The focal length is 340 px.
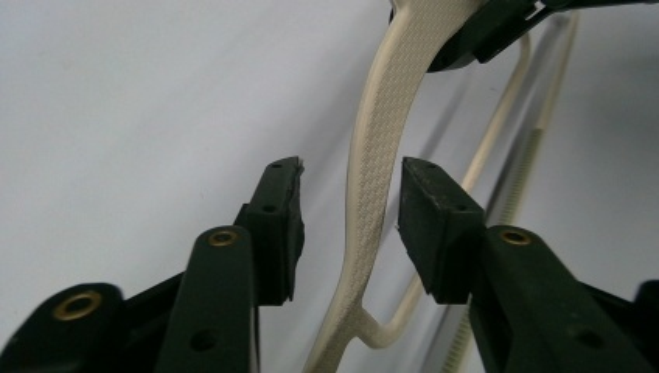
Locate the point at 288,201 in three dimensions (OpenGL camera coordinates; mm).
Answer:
(-10, -4, -84)

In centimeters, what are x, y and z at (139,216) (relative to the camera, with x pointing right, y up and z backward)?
(-9.8, -1.5, -17.3)

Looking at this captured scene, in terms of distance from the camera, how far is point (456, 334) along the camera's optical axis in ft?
0.518

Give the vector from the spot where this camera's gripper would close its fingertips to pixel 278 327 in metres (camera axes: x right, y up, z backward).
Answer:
(-0.028, -0.069, -0.047)

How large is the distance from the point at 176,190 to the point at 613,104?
28.3cm

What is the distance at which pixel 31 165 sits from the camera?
182mm

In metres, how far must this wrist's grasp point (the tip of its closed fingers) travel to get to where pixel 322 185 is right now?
0.080

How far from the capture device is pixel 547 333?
48mm

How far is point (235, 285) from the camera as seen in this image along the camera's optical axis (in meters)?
0.060

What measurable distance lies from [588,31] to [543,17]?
8.20 inches

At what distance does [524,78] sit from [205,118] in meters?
0.214

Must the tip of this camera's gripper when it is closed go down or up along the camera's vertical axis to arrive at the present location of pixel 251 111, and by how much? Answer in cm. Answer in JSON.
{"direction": "up", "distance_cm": 4.1}

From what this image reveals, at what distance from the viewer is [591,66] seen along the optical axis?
0.791ft

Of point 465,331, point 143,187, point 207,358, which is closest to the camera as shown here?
point 207,358

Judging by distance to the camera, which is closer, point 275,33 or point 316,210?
point 316,210

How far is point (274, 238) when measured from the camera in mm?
77

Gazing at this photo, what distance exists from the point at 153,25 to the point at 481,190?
0.240 m

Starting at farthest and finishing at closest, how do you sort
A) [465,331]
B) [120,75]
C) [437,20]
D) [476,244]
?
[120,75] > [465,331] > [437,20] > [476,244]

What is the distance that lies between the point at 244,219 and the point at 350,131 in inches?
5.29

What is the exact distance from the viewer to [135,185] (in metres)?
0.180

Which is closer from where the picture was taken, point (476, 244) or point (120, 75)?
point (476, 244)

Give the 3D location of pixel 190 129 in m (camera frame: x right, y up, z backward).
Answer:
(-0.082, 0.033, -0.197)

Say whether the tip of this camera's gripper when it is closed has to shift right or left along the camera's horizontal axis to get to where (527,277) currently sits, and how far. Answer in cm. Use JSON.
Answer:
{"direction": "right", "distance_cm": 3.1}

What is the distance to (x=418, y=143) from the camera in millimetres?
203

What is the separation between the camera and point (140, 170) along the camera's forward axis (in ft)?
0.605

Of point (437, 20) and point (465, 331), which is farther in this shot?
point (465, 331)

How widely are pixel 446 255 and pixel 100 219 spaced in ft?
0.566
